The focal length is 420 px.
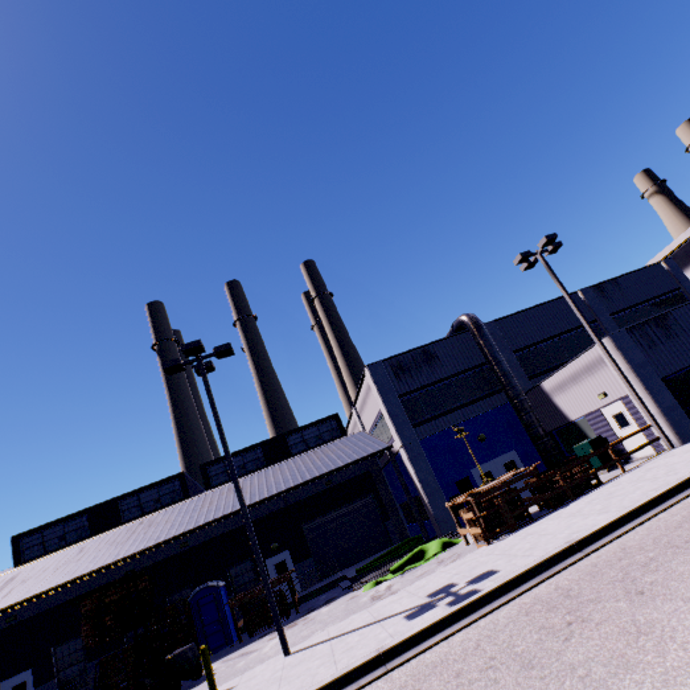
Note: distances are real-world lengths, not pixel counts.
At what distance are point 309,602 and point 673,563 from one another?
2011 centimetres

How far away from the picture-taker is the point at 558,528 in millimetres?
11721

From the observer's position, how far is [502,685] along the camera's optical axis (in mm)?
5605

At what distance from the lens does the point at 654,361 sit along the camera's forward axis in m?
17.1

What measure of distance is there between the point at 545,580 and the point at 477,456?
47.5ft

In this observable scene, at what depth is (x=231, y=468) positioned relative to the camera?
46.3 ft

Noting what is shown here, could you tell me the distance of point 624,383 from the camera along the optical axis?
16.6 meters

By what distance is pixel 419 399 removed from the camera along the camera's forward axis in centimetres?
2417

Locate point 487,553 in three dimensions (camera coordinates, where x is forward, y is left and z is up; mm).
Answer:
(12928, -4475, -6535)

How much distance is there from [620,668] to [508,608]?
153 inches

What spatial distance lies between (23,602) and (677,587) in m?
25.1

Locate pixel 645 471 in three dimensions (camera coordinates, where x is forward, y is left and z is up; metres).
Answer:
(13.84, -10.34, -4.36)

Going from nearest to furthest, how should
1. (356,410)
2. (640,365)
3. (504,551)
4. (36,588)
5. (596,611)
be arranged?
(596,611), (504,551), (640,365), (36,588), (356,410)

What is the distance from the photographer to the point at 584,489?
15.3 metres

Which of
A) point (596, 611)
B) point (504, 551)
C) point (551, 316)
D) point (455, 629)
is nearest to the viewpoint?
point (596, 611)

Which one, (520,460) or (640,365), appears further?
(520,460)

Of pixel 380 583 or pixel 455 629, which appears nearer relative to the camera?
pixel 455 629

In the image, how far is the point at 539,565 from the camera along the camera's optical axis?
9.29 metres

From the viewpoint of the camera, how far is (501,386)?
2397 cm

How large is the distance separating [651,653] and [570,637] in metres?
1.46

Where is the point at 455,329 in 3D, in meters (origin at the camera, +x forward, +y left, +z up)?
(27.15, -7.26, 0.94)

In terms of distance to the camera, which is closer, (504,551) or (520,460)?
(504,551)

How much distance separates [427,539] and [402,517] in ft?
23.6
